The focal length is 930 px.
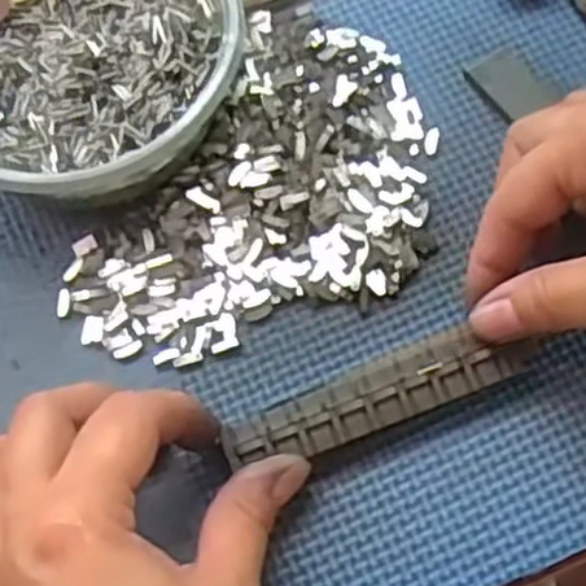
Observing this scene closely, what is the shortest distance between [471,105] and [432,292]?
0.253 ft

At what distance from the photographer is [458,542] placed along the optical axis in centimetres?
28.5

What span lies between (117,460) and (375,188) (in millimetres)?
139

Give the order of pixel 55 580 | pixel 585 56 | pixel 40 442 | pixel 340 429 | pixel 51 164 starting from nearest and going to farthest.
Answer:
pixel 55 580, pixel 40 442, pixel 340 429, pixel 51 164, pixel 585 56

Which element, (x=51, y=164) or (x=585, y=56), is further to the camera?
(x=585, y=56)

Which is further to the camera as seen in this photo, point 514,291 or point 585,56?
point 585,56

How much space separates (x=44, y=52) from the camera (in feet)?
1.141

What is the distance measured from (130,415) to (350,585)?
0.087 m

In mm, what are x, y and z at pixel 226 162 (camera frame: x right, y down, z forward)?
(-23, -45, 333)

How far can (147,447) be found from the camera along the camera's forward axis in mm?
257

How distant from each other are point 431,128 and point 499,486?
0.134 metres

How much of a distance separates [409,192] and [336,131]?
33 mm

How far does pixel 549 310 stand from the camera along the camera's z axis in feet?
0.917

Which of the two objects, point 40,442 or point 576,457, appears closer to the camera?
point 40,442

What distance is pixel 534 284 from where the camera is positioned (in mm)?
283

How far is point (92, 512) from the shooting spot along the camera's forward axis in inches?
9.19

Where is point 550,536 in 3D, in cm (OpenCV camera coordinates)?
(8.1, 7.6, 28.4)

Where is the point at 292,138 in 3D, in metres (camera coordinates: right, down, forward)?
(0.000, -0.053, 0.334)

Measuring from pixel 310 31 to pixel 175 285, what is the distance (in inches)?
4.47

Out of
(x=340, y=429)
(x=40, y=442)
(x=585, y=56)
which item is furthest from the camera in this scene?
(x=585, y=56)

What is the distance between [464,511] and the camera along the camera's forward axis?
0.289m

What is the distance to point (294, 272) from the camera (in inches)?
12.68

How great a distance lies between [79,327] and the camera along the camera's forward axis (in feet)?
1.062
